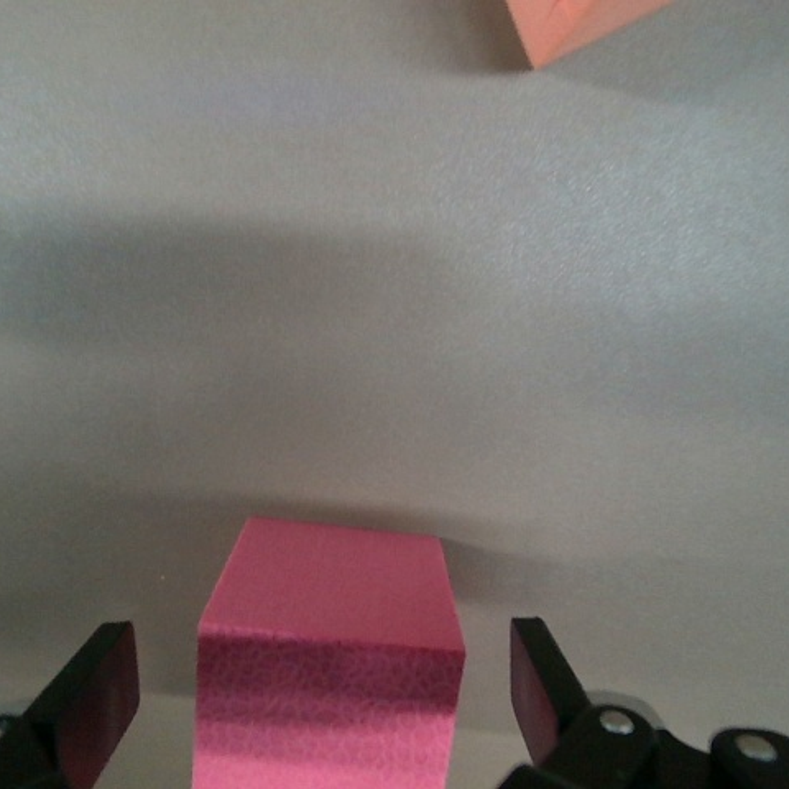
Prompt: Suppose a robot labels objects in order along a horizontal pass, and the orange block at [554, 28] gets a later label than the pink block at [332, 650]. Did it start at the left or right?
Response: left

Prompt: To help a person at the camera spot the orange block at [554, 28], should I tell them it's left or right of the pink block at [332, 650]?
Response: right

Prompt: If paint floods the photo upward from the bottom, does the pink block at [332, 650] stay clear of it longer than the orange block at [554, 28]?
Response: no

